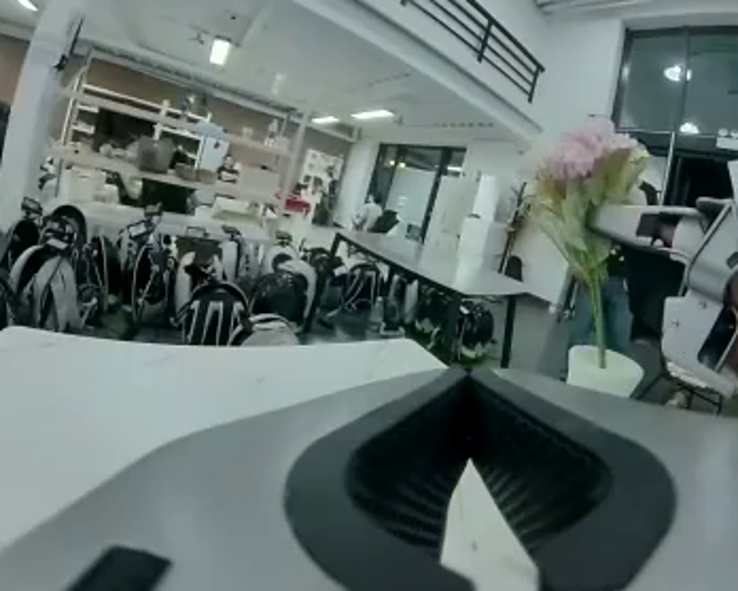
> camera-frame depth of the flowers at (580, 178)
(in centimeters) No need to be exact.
Roughly 21 centimeters.
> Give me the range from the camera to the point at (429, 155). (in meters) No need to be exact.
That's 5.25 meters.
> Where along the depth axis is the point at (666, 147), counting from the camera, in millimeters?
That's 2451 millimeters.
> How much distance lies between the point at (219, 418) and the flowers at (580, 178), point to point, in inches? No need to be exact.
Around 18 inches.
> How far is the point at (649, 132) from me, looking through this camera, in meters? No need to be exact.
Roughly 2.59 meters.
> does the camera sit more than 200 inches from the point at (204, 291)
No.
